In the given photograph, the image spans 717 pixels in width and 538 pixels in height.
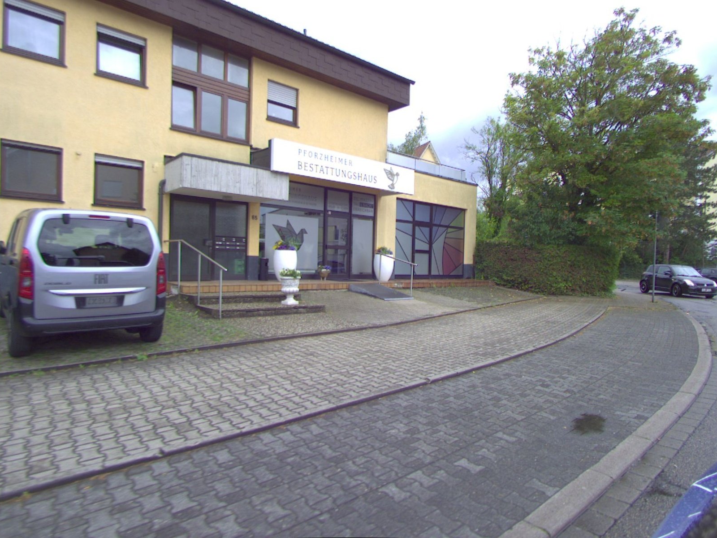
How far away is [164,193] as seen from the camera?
34.9ft

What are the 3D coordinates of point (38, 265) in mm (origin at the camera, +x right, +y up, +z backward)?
(-3787, 40, -5190)

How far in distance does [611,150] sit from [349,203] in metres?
9.74

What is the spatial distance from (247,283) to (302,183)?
156 inches

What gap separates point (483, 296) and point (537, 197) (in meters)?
6.18

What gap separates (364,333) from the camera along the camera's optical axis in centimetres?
788

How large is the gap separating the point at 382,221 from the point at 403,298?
416cm

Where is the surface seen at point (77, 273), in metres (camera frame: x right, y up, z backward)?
(-3.46, -0.06, -5.42)

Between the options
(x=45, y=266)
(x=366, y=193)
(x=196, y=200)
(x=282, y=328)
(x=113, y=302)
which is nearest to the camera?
(x=45, y=266)

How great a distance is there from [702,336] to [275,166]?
10.0 m

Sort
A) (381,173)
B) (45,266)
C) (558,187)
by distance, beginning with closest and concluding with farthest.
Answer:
(45,266), (381,173), (558,187)

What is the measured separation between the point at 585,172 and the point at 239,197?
12.1 meters

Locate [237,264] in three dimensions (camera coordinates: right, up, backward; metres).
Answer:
(-3.35, 0.11, -12.25)

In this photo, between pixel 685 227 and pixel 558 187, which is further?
pixel 685 227

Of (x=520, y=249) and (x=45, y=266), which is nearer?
(x=45, y=266)

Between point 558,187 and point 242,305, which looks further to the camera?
point 558,187

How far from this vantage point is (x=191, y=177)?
981cm

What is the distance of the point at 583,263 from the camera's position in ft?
54.8

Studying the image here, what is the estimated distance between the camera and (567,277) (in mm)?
16630

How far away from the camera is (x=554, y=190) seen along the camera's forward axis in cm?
1704

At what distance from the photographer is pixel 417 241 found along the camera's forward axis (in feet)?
55.8

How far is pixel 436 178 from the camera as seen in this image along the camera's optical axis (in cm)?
1750

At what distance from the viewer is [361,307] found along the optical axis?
34.7 ft
